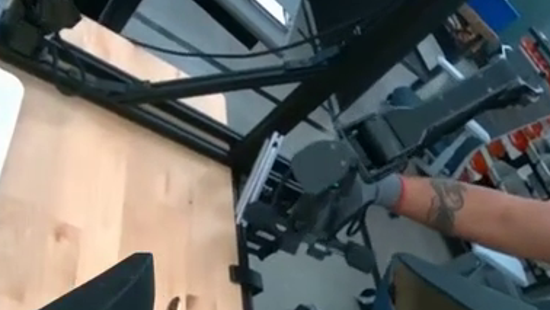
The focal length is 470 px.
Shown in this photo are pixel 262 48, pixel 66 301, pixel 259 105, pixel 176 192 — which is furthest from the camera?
pixel 259 105

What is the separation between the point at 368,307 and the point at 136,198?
6.271 feet

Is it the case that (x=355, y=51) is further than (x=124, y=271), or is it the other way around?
(x=355, y=51)

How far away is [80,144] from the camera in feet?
1.910

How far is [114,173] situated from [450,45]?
12.197 ft

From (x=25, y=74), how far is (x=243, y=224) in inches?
14.53

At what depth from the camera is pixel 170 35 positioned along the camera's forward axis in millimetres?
2394

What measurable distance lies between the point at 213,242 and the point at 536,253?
417 mm

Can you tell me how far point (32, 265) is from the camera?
1.475 feet

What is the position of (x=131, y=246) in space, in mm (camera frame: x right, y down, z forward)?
(-174, 111, 551)

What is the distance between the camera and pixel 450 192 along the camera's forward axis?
0.629m

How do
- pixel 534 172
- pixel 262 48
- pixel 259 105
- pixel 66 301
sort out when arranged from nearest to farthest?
pixel 66 301, pixel 262 48, pixel 259 105, pixel 534 172

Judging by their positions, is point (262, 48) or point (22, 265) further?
point (262, 48)

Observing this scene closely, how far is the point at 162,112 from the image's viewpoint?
72.5 centimetres

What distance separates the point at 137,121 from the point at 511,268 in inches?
57.86

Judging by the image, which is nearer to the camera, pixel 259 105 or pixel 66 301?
pixel 66 301

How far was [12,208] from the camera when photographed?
1.535 ft

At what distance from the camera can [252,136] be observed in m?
0.756

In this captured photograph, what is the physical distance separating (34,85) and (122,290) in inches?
23.16

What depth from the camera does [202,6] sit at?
0.990m

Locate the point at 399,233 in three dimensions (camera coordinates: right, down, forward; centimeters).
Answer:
(76.1, 49.0, 295.0)

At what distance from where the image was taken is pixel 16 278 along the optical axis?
1.413 ft

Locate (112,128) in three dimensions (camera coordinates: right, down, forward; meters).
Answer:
(-0.225, -0.036, 0.639)
